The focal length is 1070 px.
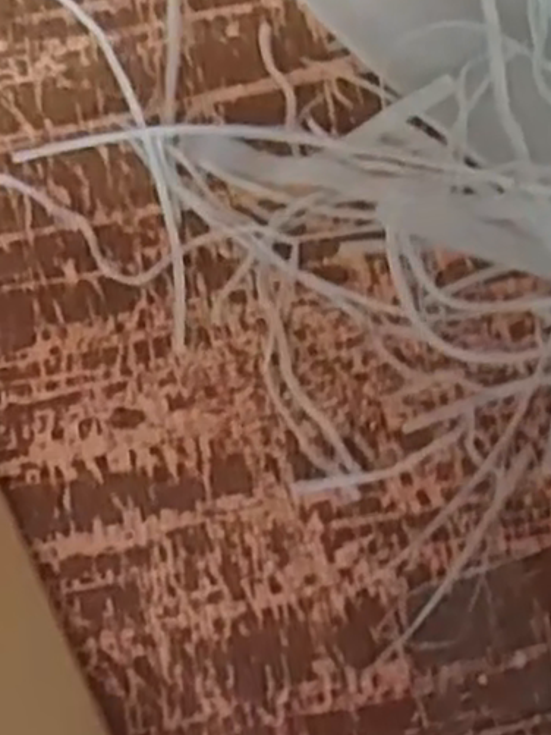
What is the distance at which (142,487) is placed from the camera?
411 millimetres

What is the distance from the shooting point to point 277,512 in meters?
0.400

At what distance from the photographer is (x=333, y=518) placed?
396 millimetres

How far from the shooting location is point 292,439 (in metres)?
0.408

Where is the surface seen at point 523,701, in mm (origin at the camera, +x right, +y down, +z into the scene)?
(85, 114, 366)

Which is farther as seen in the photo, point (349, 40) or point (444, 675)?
point (349, 40)

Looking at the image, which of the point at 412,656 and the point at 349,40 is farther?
the point at 349,40

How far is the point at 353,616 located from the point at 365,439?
0.212ft

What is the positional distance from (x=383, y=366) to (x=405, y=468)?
0.041 metres

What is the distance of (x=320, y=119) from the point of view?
456 millimetres

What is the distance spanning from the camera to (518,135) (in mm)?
414

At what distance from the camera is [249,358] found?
1.386 feet

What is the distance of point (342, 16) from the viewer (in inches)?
18.23

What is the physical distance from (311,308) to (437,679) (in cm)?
14.7

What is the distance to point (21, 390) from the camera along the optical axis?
43.3cm

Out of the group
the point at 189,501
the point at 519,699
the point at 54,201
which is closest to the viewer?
the point at 519,699

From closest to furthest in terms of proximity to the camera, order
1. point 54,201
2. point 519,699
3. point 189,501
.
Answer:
point 519,699 → point 189,501 → point 54,201

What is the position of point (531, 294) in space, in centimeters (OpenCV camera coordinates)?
(10.0, -2.9, 41.2)

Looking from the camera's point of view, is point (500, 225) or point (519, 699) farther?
point (500, 225)

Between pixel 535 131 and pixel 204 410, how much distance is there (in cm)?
16.9

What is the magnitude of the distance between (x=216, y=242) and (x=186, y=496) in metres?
0.104

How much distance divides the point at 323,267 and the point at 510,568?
5.49 inches

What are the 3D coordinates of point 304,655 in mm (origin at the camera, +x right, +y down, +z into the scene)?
(11, 100, 382)
